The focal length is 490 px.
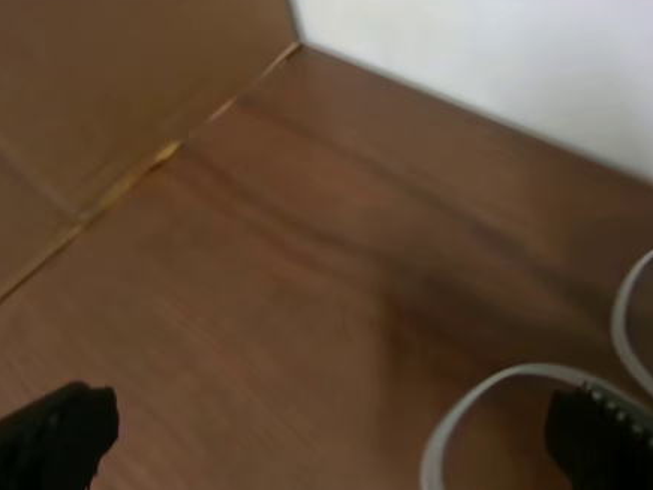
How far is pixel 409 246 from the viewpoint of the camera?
11.03 inches

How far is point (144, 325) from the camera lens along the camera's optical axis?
0.286m

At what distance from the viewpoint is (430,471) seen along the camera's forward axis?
216mm

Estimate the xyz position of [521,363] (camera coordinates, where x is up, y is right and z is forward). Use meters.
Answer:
(-0.057, 0.095, 0.233)

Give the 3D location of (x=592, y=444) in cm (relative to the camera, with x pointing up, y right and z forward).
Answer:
(-3.7, 4.9, 8.9)

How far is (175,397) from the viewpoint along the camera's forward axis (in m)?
0.258

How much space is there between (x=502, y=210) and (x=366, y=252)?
8.3 cm

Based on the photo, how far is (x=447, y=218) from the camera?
286 millimetres

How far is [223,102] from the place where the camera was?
0.370 m

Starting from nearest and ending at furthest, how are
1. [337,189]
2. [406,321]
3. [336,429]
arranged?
[336,429], [406,321], [337,189]

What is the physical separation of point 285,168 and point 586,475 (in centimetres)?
27.1

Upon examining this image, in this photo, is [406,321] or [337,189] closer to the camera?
[406,321]

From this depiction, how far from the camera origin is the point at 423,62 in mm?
321

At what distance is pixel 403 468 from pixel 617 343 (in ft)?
0.387

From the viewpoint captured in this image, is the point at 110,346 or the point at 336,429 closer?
the point at 336,429

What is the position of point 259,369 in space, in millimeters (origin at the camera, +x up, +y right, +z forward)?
(-65, -35, 258)

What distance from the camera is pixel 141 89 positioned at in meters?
0.310

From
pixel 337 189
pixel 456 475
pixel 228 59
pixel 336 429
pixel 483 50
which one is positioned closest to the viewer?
pixel 456 475

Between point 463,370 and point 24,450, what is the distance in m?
0.199

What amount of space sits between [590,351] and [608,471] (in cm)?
16.5

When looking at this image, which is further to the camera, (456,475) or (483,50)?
(483,50)

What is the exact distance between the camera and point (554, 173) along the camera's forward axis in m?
0.288

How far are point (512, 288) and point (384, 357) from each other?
7.7 centimetres
